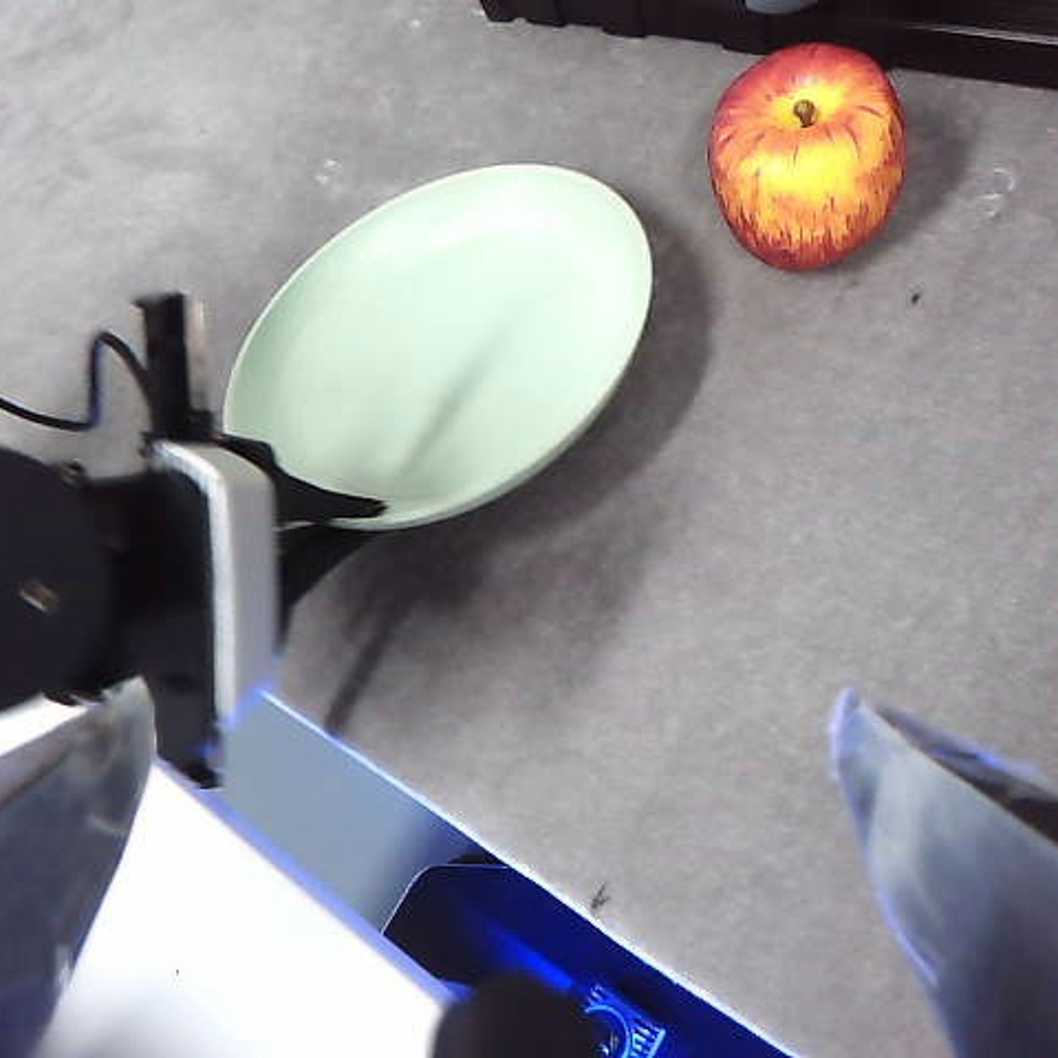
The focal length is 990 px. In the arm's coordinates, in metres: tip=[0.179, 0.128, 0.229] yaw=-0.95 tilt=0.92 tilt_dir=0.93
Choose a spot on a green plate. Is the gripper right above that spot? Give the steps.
Green plate: at (455, 336)
Going straight down, the gripper lands at: (748, 913)
Error right in the picture ≈ -0.102 m
Error up in the picture ≈ 0.245 m
Picture right, in the arm's axes = (cos(yaw), sin(yaw)) = (cos(-0.95), sin(-0.95)) = (0.582, -0.813)
Picture up, in the arm's axes = (-sin(yaw), cos(yaw)) = (0.813, 0.582)
Move = error right × picture right + error up × picture up = -0.102 × (0.582, -0.813) + 0.245 × (0.813, 0.582) = (0.140, 0.226) m
Goal = tip + move = (0.179, 0.128) + (0.140, 0.226) = (0.319, 0.354) m
Distance to move = √(0.140² + 0.226²) = 0.266 m
Lined up (within 0.02 m)? 0.266 ≥ 0.02, so no
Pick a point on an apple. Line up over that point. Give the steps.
Apple: at (807, 126)
Going straight down, the gripper lands at: (748, 913)
Error right in the picture ≈ 0.057 m
Error up in the picture ≈ 0.245 m
Picture right, in the arm's axes = (cos(yaw), sin(yaw)) = (cos(-0.95), sin(-0.95)) = (0.582, -0.813)
Picture up, in the arm's axes = (-sin(yaw), cos(yaw)) = (0.813, 0.582)
Move = error right × picture right + error up × picture up = 0.057 × (0.582, -0.813) + 0.245 × (0.813, 0.582) = (0.232, 0.096) m
Goal = tip + move = (0.179, 0.128) + (0.232, 0.096) = (0.411, 0.224) m
Distance to move = √(0.232² + 0.096²) = 0.251 m
Lined up already (within 0.02 m)? 0.251 ≥ 0.02, so no
